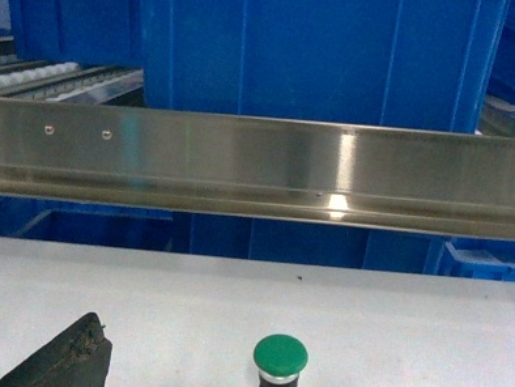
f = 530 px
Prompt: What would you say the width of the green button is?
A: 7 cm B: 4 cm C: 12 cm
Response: B

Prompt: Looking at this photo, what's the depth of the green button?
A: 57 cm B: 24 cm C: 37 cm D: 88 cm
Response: C

